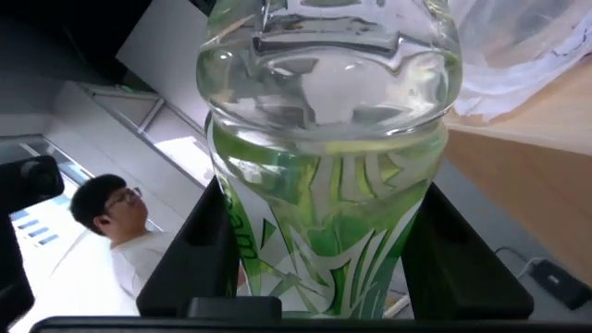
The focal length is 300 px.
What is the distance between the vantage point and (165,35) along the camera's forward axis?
2414 mm

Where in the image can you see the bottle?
(328,93)

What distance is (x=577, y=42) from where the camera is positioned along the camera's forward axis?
0.352 m

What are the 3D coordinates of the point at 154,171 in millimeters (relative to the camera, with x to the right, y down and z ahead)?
(-771, 37, 1702)

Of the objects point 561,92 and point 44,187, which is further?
point 561,92

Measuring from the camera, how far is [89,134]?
1.681m

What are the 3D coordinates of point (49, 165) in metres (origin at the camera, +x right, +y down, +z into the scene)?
(-0.140, 0.000, 0.176)

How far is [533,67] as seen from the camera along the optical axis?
0.399m

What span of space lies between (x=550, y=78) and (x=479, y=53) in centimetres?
16.6

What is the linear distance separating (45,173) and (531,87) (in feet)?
1.670

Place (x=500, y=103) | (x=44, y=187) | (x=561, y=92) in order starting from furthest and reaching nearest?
1. (x=500, y=103)
2. (x=561, y=92)
3. (x=44, y=187)

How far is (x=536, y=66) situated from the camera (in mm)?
394

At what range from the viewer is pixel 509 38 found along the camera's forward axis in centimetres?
53.9

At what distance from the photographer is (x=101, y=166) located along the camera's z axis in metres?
1.723

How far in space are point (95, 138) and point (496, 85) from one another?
186.0 centimetres

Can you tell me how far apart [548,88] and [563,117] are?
0.236 ft

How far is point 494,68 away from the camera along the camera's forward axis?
1.525 feet
